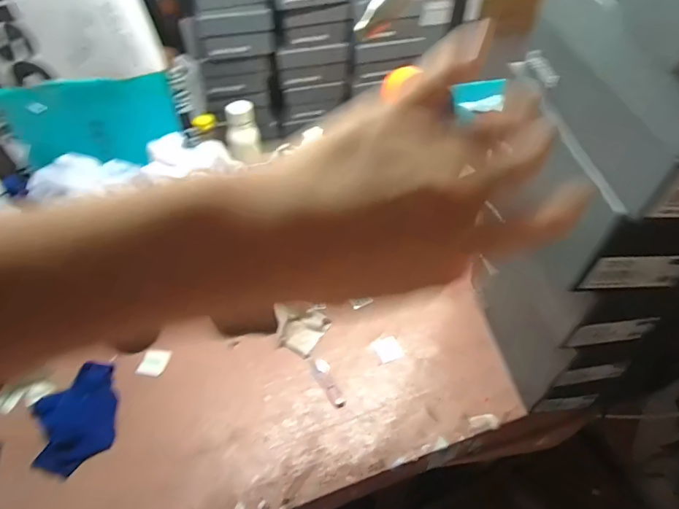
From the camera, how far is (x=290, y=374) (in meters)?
0.76

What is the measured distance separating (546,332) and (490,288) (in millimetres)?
125

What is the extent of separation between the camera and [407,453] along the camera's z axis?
67.1 centimetres

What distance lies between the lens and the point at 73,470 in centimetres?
65.0

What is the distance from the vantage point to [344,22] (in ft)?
3.47

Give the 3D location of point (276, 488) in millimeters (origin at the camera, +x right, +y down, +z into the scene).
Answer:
(-95, 353, 635)

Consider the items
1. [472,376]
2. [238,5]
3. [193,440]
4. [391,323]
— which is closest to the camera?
[193,440]

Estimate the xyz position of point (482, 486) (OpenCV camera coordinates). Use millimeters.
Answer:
(381, 618, 1127)

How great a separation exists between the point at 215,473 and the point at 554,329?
568 mm

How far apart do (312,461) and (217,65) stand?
899 mm

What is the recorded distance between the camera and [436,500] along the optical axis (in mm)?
1134

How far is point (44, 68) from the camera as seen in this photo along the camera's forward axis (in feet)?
2.56

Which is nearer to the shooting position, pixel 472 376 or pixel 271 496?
pixel 271 496

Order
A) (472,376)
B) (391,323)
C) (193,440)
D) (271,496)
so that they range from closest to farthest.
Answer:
(271,496) → (193,440) → (472,376) → (391,323)

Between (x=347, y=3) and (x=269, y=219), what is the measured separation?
1.08 meters

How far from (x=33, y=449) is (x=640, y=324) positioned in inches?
34.60

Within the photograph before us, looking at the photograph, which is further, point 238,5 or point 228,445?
point 238,5

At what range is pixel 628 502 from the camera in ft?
3.23

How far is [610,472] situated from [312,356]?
807 mm

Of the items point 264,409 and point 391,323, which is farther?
point 391,323

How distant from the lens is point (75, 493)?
63.4 centimetres

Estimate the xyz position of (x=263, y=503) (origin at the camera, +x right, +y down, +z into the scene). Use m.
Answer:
(-0.113, 0.368, 0.624)

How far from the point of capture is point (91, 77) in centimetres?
82.4
